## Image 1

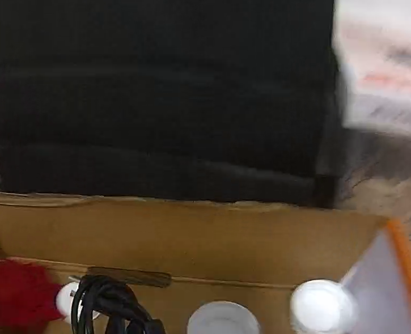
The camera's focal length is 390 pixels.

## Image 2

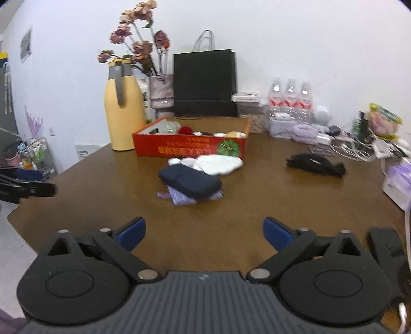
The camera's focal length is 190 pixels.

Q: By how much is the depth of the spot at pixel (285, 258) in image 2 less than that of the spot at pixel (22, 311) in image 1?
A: 139 millimetres
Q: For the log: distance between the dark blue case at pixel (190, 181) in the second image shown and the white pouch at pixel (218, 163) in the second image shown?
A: 114 millimetres
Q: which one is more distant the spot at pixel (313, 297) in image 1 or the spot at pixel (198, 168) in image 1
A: the spot at pixel (198, 168) in image 1
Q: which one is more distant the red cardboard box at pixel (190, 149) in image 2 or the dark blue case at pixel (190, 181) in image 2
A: the red cardboard box
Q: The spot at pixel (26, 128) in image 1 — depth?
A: 279 millimetres
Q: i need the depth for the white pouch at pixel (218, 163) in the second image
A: 452 millimetres
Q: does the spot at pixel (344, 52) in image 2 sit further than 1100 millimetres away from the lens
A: no
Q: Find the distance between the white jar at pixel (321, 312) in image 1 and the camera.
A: 215 millimetres
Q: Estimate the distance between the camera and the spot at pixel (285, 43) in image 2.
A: 594 millimetres
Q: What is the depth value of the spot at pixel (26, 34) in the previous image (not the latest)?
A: 239 millimetres
